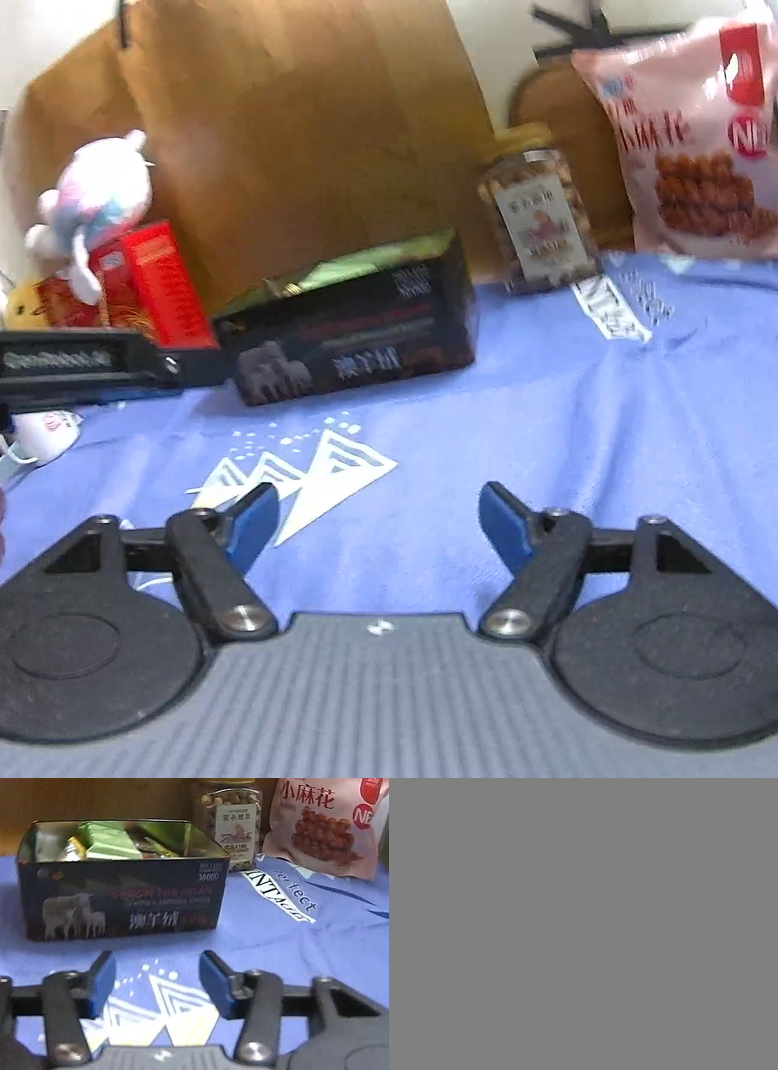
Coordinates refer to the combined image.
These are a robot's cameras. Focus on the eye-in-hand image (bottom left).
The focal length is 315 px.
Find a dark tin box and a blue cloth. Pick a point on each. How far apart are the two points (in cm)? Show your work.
Dark tin box: pixel (122, 905), depth ≈ 28.6 cm
Blue cloth: pixel (323, 958), depth ≈ 29.4 cm
Gap across the image ≈ 21.4 cm
Depth gap = 29.4 − 28.6 = 0.8 cm
Total distance = √(gap across the image² + depth gap²) = √(21.4² + 0.8²) = 21.4 cm
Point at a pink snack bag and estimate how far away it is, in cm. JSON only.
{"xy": [329, 814], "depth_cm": 44.1}
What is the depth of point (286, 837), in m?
0.504
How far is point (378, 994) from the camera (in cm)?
25.2
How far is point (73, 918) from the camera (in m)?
0.278
